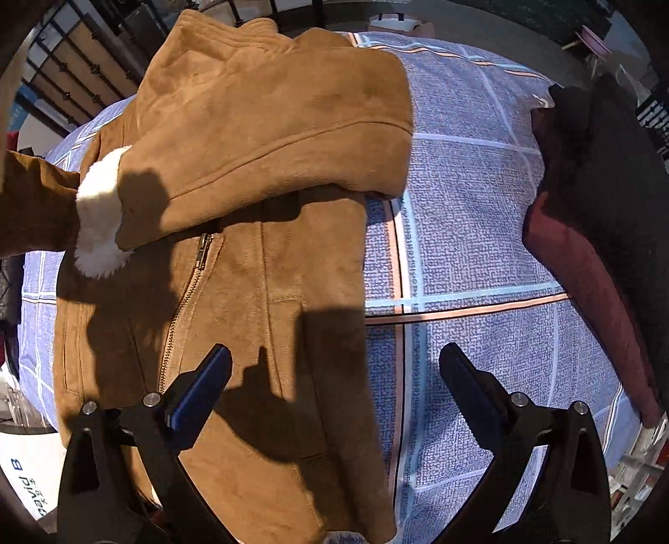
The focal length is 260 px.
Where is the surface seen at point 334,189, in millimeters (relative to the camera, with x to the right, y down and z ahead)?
(1, -57, 169)

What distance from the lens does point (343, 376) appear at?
0.16m

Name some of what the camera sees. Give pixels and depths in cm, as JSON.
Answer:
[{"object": "checked blue bedspread", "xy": [481, 234], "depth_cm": 18.9}, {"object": "tan suede jacket", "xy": [251, 259], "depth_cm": 18.1}]

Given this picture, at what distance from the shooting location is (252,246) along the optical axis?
183mm

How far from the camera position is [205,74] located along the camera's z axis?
0.21 meters

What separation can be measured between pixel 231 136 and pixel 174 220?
0.08 m

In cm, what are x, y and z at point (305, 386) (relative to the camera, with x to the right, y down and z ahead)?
(-1.8, 7.6, 16.3)

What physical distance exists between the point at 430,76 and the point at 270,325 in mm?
310

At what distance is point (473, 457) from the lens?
0.512ft

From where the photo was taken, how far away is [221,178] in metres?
0.16

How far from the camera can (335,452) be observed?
0.486 ft

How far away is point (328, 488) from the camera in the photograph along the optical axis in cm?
14.5

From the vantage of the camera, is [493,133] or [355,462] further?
[493,133]

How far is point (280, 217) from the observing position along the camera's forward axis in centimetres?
18.3

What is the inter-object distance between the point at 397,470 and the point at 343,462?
5.9 centimetres

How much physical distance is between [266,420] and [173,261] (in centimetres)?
14.6
